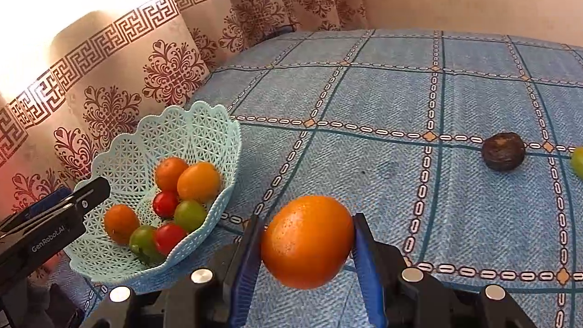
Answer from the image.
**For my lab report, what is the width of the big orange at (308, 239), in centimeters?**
roughly 3.3 centimeters

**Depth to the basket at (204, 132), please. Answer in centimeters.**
Close to 29.6 centimeters.

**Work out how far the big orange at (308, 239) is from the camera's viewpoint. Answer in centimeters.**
It's roughly 10.0 centimeters from the lens.

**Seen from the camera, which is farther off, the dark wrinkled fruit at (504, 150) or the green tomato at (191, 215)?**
The more distant is the green tomato.

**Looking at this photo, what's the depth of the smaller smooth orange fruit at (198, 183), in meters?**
I'd estimate 0.238 meters.

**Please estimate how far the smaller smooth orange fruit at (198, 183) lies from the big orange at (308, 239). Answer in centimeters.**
Straight line: 16.9 centimeters.

